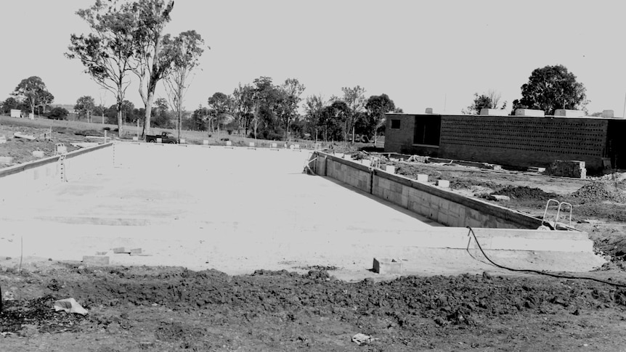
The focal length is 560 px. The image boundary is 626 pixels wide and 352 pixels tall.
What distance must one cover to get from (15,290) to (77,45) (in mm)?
42752

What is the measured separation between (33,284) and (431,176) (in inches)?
837

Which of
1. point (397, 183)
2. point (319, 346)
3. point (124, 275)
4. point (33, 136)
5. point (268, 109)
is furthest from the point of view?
point (268, 109)

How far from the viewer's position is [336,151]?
42.9 metres

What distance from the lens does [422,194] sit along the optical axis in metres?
17.4

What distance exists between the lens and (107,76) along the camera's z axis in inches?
1842

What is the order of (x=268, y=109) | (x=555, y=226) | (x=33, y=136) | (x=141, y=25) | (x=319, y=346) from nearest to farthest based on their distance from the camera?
(x=319, y=346) < (x=555, y=226) < (x=33, y=136) < (x=141, y=25) < (x=268, y=109)

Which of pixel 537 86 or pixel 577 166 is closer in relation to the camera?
pixel 577 166

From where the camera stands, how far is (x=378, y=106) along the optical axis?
5981 centimetres

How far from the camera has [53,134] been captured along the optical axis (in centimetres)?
4134

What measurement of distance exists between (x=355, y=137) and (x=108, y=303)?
200 feet

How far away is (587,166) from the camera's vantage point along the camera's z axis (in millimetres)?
29203

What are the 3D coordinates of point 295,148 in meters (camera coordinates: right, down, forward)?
(-1.23, -1.90, 38.81)

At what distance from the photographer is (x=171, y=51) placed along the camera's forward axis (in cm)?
4684

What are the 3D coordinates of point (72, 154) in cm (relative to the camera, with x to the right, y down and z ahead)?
(-1006, -91, 2359)

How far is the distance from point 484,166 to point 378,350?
94.2 feet

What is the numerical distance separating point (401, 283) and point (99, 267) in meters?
4.63

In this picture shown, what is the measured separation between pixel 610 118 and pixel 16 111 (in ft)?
211

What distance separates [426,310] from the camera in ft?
23.7

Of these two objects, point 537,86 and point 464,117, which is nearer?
point 464,117

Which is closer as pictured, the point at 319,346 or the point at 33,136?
the point at 319,346

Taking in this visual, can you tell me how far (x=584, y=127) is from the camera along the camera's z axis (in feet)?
97.6

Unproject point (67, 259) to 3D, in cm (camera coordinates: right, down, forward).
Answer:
(-400, 136, 918)
